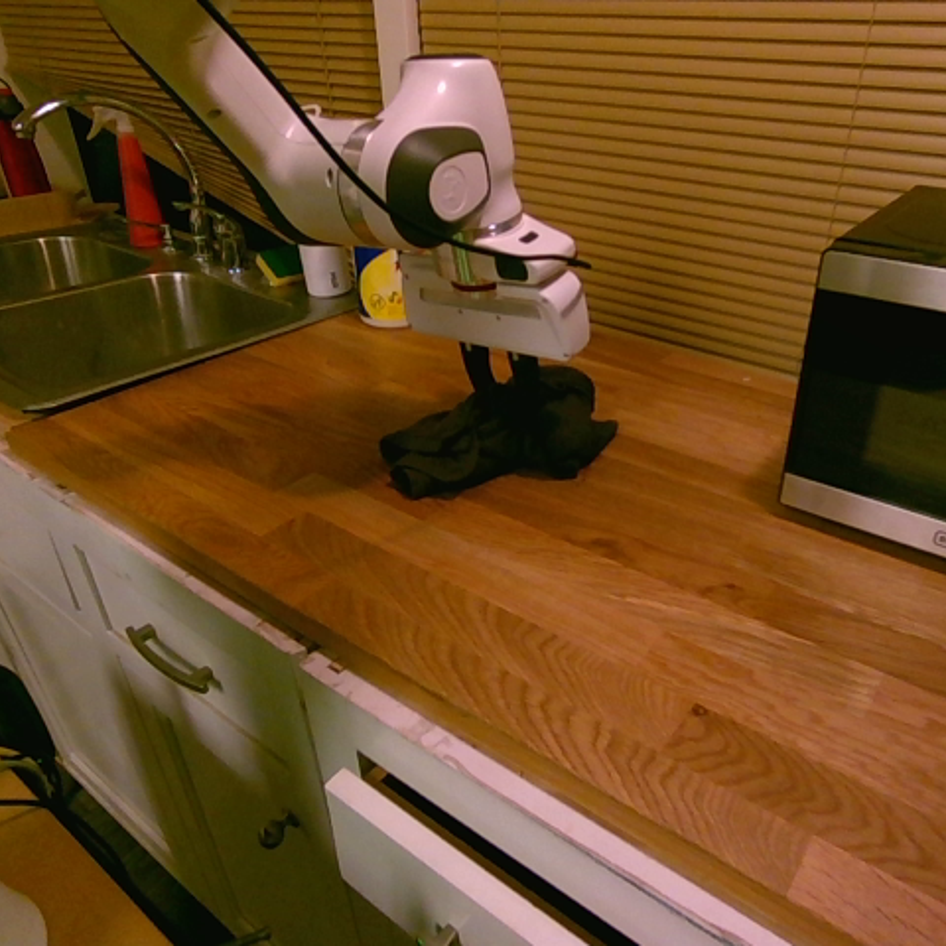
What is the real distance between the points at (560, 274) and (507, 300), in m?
0.056
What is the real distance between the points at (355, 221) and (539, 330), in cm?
18.9
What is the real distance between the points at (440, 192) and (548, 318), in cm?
15.6
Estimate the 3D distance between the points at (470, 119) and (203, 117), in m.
0.190
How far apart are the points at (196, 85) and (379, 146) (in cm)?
12.1
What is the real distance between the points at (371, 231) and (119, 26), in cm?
19.2
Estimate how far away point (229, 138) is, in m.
0.555
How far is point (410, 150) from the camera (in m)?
0.546
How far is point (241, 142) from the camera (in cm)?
56.1
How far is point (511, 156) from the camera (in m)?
0.648
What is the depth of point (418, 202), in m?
0.556
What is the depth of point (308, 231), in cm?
61.6
